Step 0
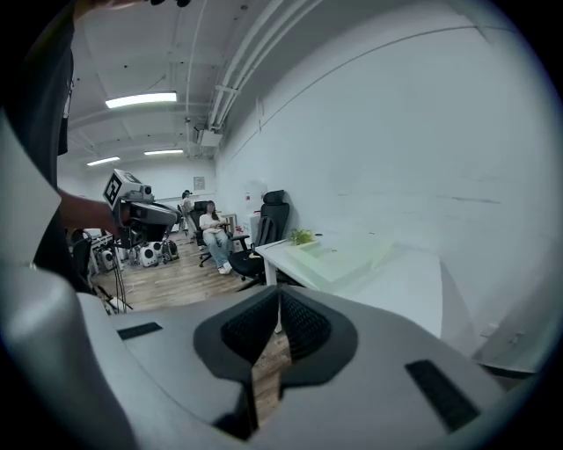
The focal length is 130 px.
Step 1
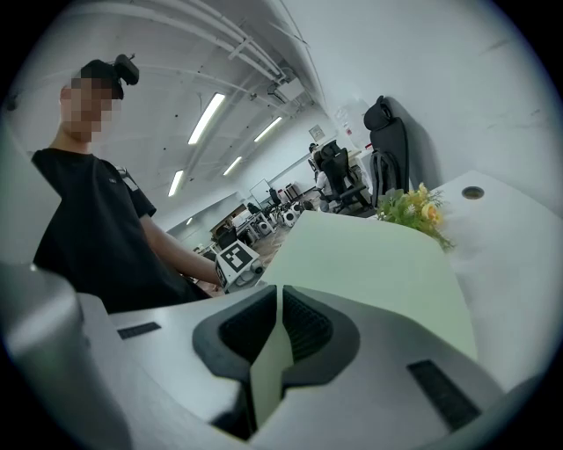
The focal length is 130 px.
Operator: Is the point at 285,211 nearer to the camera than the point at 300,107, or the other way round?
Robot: point at 285,211
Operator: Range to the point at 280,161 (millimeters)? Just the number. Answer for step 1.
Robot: 5162
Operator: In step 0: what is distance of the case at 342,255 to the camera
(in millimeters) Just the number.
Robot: 627
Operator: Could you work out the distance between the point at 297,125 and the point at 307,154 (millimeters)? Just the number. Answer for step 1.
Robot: 1215
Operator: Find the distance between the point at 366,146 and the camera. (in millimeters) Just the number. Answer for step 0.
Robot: 719
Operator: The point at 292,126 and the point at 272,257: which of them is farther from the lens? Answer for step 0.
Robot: point at 292,126
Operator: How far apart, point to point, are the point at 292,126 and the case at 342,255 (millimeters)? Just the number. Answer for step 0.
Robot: 1339
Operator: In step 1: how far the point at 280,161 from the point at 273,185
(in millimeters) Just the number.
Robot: 1063
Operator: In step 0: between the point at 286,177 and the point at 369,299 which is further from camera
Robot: point at 286,177
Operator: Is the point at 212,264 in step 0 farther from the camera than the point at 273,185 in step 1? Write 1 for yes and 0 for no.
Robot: 0
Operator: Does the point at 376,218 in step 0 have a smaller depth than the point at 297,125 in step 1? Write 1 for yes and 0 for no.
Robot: 1
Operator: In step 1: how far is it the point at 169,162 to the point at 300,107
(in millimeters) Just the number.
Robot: 4730
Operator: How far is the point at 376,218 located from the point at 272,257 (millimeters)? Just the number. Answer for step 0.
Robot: 693
